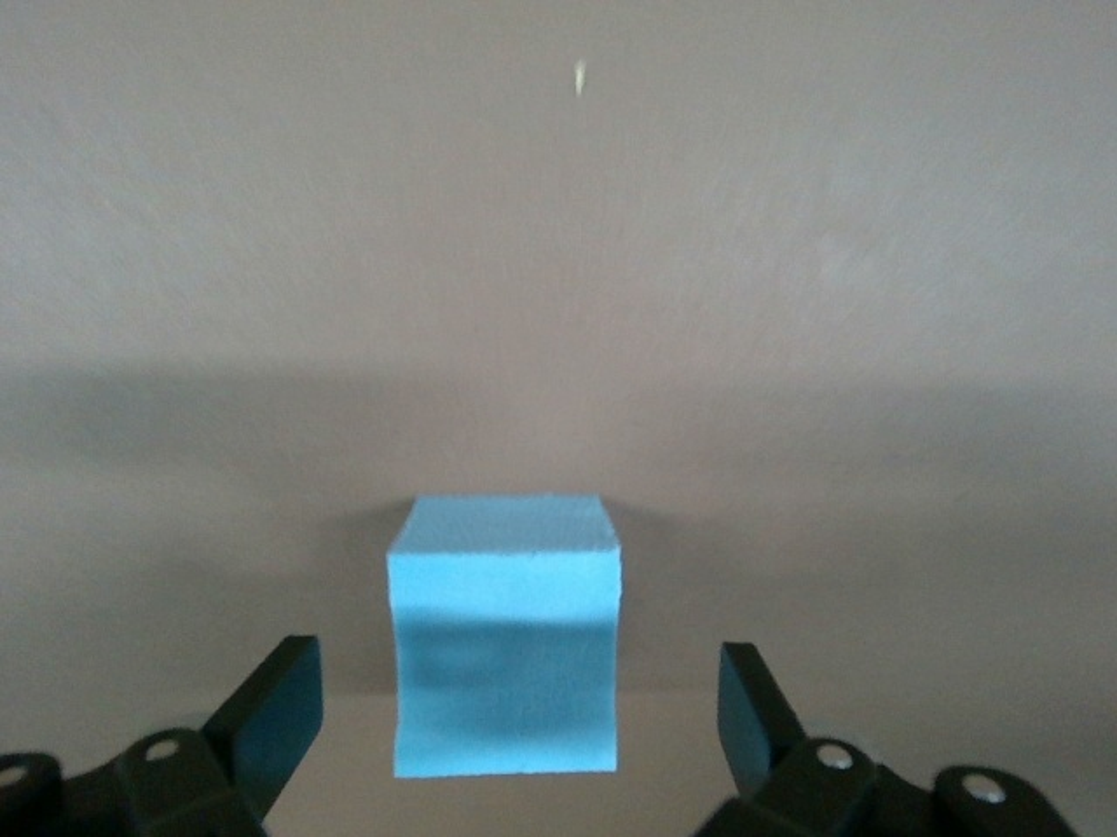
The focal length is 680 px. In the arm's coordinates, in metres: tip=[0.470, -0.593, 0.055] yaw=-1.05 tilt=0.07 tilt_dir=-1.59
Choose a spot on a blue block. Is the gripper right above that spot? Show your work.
Blue block: pixel (503, 656)
Going straight down, the gripper lands at: (521, 681)
Gap right in the image ≈ -0.004 m
Gap up in the image ≈ 0.007 m
Image right, in the arm's axes = (cos(yaw), sin(yaw)) = (cos(-1.05), sin(-1.05)) = (0.498, -0.867)
Image up, in the arm's axes = (-sin(yaw), cos(yaw)) = (0.867, 0.498)
Move = gap right × image right + gap up × image up = -0.004 × (0.498, -0.867) + 0.007 × (0.867, 0.498) = (0.004, 0.007) m
Goal = tip + move = (0.470, -0.593) + (0.004, 0.007) = (0.474, -0.586) m
Length of the move = √(0.004² + 0.007²) = 0.008 m
Lined up (within 0.02 m)? 0.008 < 0.02, so yes
